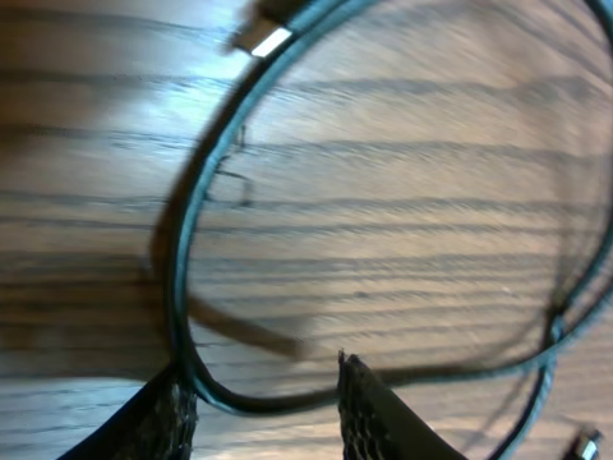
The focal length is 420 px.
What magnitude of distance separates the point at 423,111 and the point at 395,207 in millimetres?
24

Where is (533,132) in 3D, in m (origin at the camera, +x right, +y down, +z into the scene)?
(0.062, -0.027, 0.120)

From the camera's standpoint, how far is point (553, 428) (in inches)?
8.10

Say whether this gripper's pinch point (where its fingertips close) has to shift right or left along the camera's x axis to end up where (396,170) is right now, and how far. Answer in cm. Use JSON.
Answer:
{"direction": "right", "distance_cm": 3.0}

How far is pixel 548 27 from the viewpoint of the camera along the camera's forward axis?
108 mm

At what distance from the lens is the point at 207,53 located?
0.239ft

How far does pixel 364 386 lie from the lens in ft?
0.25

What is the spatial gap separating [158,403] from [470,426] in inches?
5.66

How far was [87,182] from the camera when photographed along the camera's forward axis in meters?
0.07

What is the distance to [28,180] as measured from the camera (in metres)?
0.07

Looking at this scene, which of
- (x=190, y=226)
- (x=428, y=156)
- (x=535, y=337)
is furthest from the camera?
(x=535, y=337)

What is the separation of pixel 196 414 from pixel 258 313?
2.7cm

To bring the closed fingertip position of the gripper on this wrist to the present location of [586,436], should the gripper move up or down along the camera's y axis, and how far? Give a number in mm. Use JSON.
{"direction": "down", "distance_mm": 75}

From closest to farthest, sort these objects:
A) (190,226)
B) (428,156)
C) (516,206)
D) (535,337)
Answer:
(190,226) → (428,156) → (516,206) → (535,337)

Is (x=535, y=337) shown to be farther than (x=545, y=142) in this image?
Yes

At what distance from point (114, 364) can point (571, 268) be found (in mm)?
154

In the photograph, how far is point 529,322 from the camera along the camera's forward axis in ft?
0.52

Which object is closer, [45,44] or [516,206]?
[45,44]

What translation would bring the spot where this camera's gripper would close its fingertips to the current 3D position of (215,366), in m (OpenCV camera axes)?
(-0.014, -0.001, 0.005)

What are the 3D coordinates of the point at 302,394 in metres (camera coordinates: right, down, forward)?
(-0.002, 0.047, 0.118)

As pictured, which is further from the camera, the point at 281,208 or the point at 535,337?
the point at 535,337

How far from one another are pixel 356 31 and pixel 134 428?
82mm

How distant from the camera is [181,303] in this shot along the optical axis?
8.8cm

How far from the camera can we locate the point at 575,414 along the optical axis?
0.693 feet

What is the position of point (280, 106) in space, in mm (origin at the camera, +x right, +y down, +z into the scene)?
(-5, -25, 83)

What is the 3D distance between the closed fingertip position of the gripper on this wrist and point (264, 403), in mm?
22

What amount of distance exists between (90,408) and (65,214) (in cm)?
4.6
